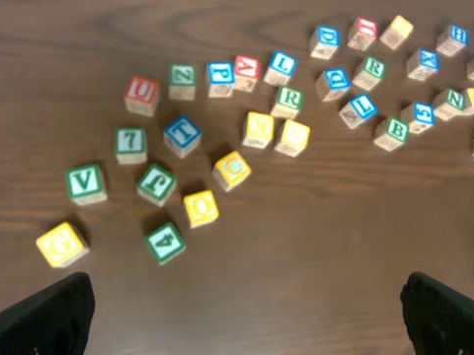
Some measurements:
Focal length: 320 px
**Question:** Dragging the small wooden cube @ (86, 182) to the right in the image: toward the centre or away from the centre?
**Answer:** toward the centre

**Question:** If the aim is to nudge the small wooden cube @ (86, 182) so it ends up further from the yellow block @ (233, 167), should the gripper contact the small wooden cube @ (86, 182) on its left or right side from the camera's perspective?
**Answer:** right

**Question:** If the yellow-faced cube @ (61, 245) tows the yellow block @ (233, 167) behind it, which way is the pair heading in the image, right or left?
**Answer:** left

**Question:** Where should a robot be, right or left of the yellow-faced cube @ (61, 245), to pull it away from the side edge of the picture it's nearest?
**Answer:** right

